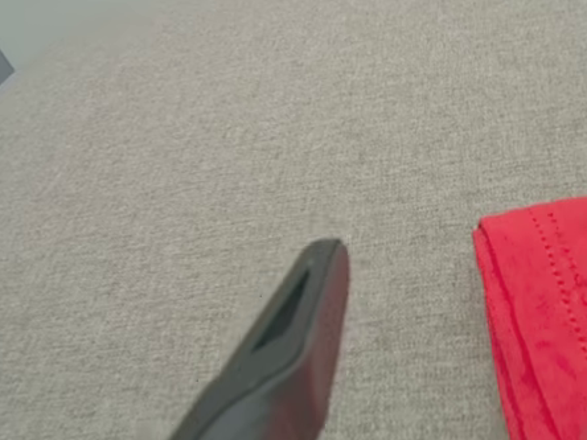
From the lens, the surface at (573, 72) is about 22.2 centimeters away.
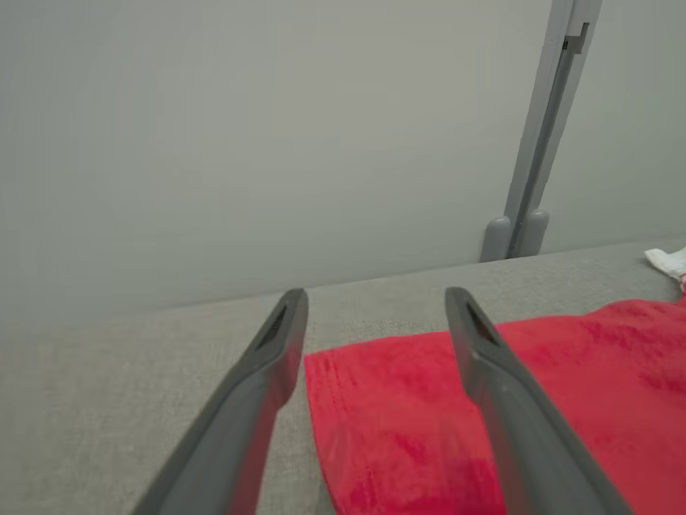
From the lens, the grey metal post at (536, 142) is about 48.2 centimeters away.
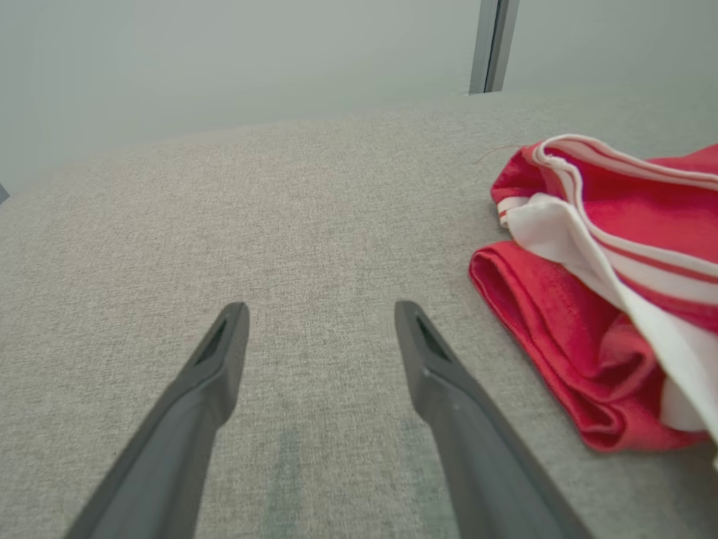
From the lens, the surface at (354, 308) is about 17.7 centimeters away.
